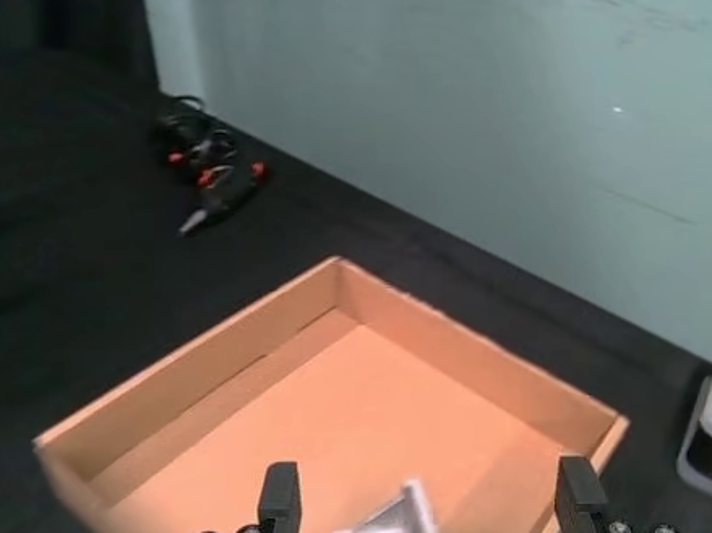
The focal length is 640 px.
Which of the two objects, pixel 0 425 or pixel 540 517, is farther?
pixel 0 425

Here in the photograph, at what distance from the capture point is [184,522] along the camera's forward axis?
11.87 inches

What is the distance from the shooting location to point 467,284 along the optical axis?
46.5cm

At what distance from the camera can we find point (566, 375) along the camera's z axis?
1.307 ft

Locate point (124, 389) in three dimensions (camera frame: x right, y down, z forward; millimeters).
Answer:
(-113, 60, 316)

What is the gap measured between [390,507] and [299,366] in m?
0.12

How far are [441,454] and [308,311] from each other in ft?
0.41

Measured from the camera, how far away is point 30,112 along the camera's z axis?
2.129 feet

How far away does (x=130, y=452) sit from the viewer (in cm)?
33.0

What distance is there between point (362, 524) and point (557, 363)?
0.18m

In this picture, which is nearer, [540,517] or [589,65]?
[540,517]

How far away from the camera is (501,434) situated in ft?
1.17

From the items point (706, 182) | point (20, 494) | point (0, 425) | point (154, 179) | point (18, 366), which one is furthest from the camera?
point (706, 182)

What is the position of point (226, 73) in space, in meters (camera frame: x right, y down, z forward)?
(-0.219, -0.327, 1.089)

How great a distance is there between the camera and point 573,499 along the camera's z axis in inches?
5.69

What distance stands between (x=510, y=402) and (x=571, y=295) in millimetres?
130

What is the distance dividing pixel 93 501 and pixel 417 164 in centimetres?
68.6

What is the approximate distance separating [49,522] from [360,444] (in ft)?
0.50

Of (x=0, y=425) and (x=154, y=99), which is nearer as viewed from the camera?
(x=0, y=425)

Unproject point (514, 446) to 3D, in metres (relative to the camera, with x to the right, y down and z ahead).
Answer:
(0.088, 0.100, 0.350)

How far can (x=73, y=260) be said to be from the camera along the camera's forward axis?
460 millimetres

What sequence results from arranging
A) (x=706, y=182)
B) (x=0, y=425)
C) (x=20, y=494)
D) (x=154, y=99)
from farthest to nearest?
(x=154, y=99), (x=706, y=182), (x=0, y=425), (x=20, y=494)

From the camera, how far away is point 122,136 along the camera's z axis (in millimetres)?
616
